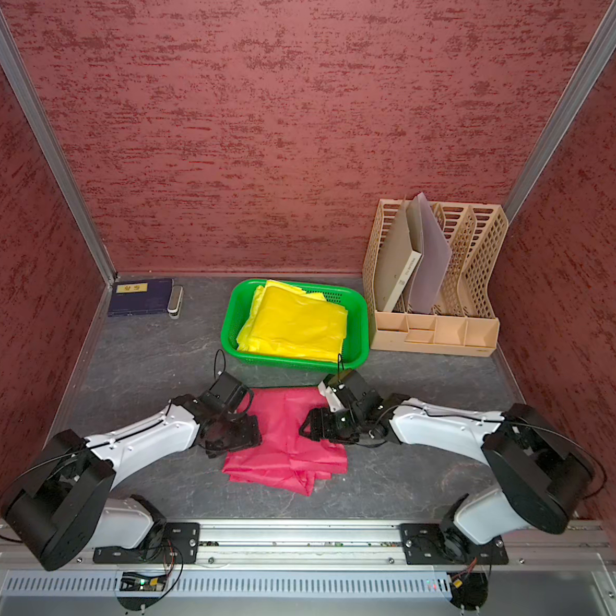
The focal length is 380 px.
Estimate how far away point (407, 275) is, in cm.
91.2
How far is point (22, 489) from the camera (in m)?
0.441
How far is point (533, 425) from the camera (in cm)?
47.6
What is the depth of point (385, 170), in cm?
98.1
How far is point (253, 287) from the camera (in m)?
1.081
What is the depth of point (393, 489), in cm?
82.7
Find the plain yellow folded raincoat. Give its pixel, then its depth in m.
(285, 320), 1.020 m
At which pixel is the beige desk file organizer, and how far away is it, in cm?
(465, 322), 101.0 cm
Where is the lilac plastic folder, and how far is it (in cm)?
(435, 257), 95.0 cm
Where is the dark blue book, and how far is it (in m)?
(141, 296), 1.153 m
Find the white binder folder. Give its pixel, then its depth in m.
(392, 277), 0.967 m
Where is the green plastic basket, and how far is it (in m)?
(345, 294), 1.065 m
